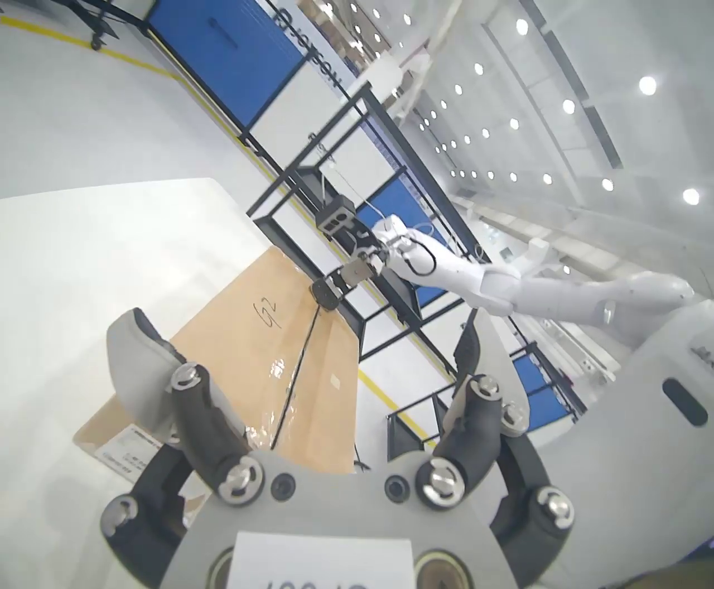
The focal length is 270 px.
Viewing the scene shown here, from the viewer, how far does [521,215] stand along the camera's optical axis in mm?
5369

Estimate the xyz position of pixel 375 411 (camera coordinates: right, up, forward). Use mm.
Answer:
(248, -824, 1954)

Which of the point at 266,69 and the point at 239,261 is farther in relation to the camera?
the point at 266,69

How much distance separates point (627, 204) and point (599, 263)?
1012 millimetres

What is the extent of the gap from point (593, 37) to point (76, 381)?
5.494m

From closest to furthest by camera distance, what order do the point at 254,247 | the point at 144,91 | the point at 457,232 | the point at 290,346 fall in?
the point at 290,346
the point at 254,247
the point at 457,232
the point at 144,91

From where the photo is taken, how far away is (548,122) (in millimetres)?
4142

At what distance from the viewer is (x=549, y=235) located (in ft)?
16.337

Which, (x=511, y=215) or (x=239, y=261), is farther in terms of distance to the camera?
(x=511, y=215)

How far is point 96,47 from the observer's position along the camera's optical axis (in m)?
1.666

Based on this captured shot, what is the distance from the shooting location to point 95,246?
366 millimetres

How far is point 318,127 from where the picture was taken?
8.877 ft

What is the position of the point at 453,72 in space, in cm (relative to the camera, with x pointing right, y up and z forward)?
(207.0, 420.2, 470.2)

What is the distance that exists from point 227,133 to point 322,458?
322.6 centimetres

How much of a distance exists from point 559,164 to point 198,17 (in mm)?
5601

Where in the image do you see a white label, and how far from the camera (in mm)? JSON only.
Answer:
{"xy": [128, 452], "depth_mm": 230}

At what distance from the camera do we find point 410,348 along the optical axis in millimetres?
3160

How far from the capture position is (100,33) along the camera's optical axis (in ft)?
5.459
